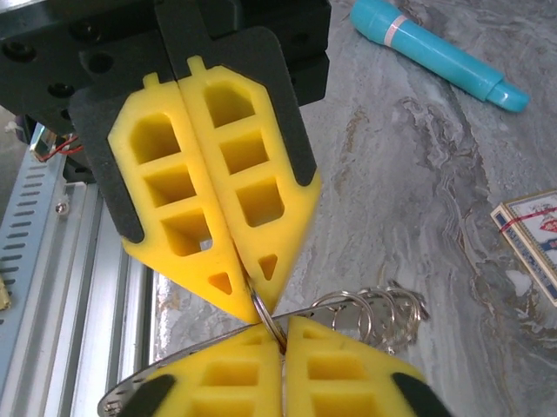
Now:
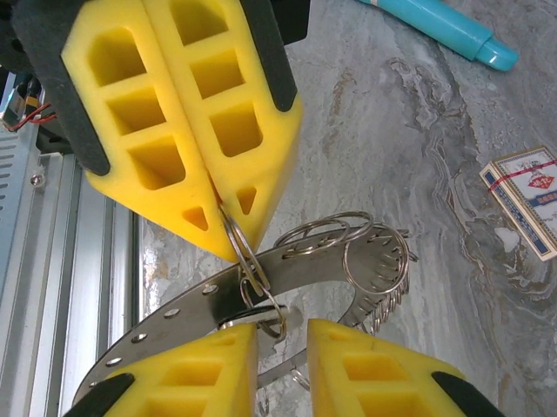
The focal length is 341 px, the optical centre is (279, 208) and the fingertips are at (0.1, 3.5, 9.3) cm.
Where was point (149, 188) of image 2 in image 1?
[178, 254]
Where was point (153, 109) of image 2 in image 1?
[185, 182]
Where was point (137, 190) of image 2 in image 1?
[168, 257]
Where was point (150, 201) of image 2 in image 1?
[179, 267]
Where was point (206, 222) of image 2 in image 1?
[230, 287]
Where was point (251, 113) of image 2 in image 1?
[274, 187]
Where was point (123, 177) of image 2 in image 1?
[155, 245]
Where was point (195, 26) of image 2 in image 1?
[225, 107]
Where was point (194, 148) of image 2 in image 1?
[221, 219]
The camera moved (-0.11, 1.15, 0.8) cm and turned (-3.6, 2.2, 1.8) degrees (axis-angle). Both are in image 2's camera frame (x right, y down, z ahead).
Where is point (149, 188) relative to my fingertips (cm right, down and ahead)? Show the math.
Match in image 1: (178, 254)
Lens distortion: small
Without the rotation = (178, 254) rotated by (3.6, -2.2, -1.8) degrees = (166, 236)
Disparity in y = 236 − 188 = 48 px
Pixels from centre = 236 − 208 = 28 px
Depth = (focal length × move down − pixels from centre × move ahead) / disparity = (341 × 1.15 − 28 × 0.8) / 48 = (392.15 − 22.4) / 48 = 369.75 / 48 = 7.7 cm
Right of the camera = (x − centre x) × depth / focal length = (149 − 279) × 7.7 / 341 = -2.9 cm
Down from the camera = (y − centre y) × depth / focal length = (188 − 208) × 7.7 / 341 = -0.5 cm
From the fingertips = (right, down, depth) − fingertips = (-2.9, -0.5, 7.7) − (0.1, 3.5, 9.3) = (-3.0, -4.0, -1.6) cm
Is that point where the fingertips would close? no
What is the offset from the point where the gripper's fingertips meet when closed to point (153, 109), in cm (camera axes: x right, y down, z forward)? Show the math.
Match in image 1: (185, 182)
Lens distortion: small
Without the rotation = (185, 182) rotated by (3.6, -2.2, -1.8) degrees = (169, 163)
Disparity in y = 163 − 109 = 54 px
Pixels from centre = 163 − 208 = -45 px
Depth = (focal length × move down − pixels from centre × move ahead) / disparity = (341 × 1.15 − (-45) × 0.8) / 54 = (392.15 − (-36)) / 54 = 428.15 / 54 = 7.9 cm
Right of the camera = (x − centre x) × depth / focal length = (153 − 279) × 7.9 / 341 = -2.9 cm
Down from the camera = (y − centre y) × depth / focal length = (109 − 208) × 7.9 / 341 = -2.3 cm
From the fingertips = (right, down, depth) − fingertips = (-2.9, -2.3, 7.9) − (0.1, 3.5, 9.3) = (-3.0, -5.8, -1.4) cm
Is that point where the fingertips would close? no
